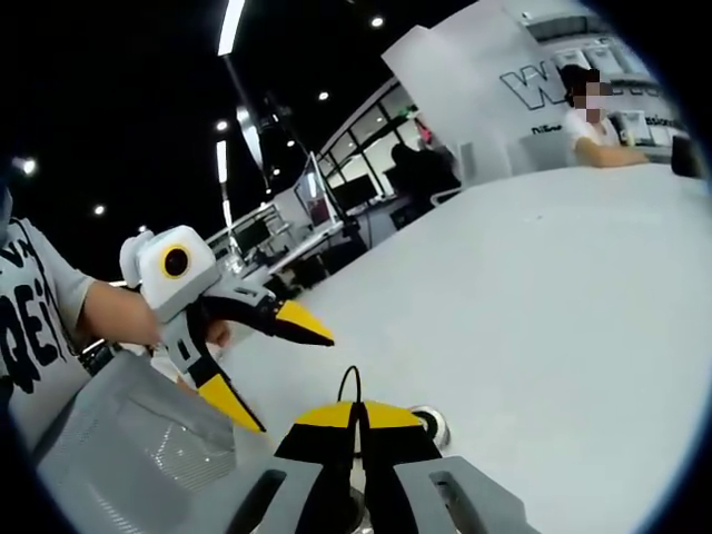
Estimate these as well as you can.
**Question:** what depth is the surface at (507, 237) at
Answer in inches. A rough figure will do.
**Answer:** About 14 in

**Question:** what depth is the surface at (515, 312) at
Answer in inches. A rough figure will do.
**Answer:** About 8 in

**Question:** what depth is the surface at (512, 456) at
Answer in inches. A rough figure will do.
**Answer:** About 3 in

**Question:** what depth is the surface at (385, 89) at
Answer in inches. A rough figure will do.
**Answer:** About 93 in

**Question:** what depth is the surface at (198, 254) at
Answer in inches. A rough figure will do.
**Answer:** About 7 in

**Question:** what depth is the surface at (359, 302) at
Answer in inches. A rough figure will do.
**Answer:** About 16 in

